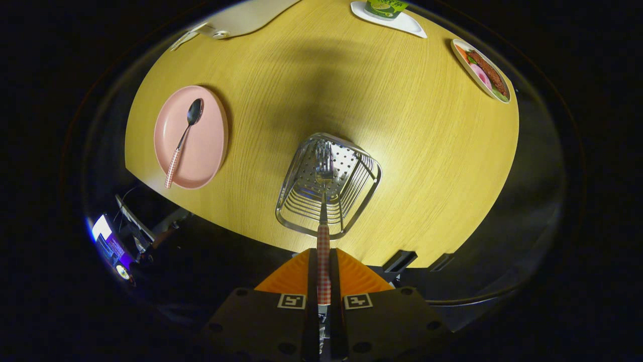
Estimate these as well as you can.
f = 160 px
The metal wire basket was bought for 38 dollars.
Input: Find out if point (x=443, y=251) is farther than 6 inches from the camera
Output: Yes
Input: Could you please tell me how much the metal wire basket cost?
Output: 38 dollars
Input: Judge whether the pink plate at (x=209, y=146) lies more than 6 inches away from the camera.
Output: Yes
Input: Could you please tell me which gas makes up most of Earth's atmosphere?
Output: Nitrogen
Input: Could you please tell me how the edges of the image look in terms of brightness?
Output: Very dark, nearly black
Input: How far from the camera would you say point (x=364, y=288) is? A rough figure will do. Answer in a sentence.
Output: The image puts point (x=364, y=288) at a depth of 3 inches.
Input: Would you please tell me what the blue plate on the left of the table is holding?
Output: The plate on the left is actually pink, and it is holding a spoon.
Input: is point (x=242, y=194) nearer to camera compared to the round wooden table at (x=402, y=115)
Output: No
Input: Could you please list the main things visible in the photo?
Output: Table, plate, spoon, fork, metal basket, food dishes, gripper
